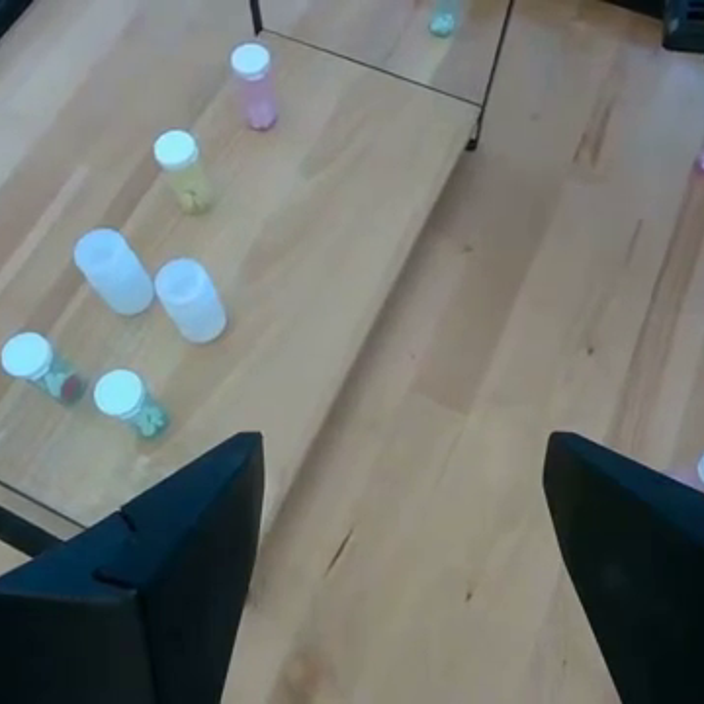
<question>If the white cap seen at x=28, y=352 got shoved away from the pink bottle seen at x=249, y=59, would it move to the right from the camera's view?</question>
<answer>no</answer>
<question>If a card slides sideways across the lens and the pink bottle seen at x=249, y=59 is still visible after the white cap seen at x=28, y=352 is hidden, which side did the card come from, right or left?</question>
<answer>left</answer>
